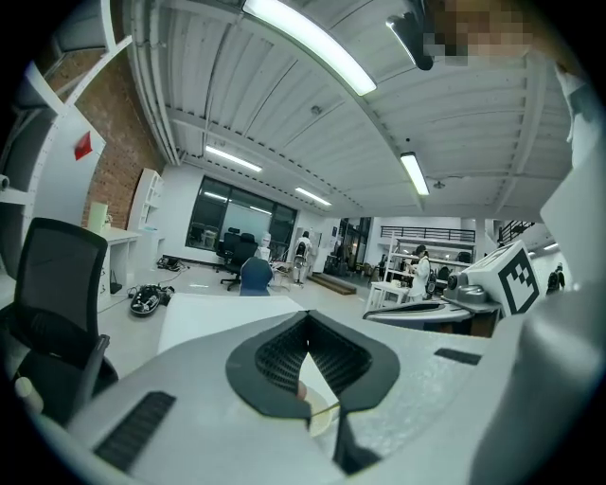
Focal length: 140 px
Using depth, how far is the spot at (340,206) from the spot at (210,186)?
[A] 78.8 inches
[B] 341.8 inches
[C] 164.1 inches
[C] 164.1 inches
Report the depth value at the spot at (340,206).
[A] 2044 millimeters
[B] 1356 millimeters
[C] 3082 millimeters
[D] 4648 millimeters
[D] 4648 millimeters
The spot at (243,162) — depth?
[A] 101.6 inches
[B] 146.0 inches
[A] 101.6 inches
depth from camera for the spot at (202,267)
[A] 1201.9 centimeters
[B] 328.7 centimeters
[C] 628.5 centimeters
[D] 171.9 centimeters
[B] 328.7 centimeters
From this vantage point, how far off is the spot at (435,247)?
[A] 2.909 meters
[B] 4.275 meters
[A] 2.909 meters
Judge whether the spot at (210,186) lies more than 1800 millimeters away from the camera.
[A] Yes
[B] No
[A] Yes
